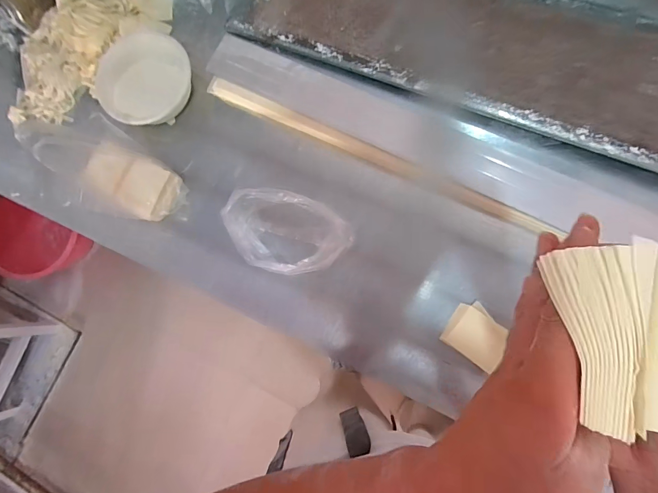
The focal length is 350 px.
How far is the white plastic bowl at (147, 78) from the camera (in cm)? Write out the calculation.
Endpoints: (91, 90), (191, 90)
Physical size ≈ 20.2 cm
Size in pixels = 191 - 91 = 100 px
Depth = focal length · physical size / size in pixels = 350 · 20.2 / 100 = 70.7 cm
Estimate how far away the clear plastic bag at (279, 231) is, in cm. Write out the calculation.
Endpoints: (221, 209), (346, 250)
Physical size ≈ 23.7 cm
Size in pixels = √((346 - 221)² + (250 - 209)²) = 132 px
Depth = focal length · physical size / size in pixels = 350 · 23.7 / 132 = 62.8 cm
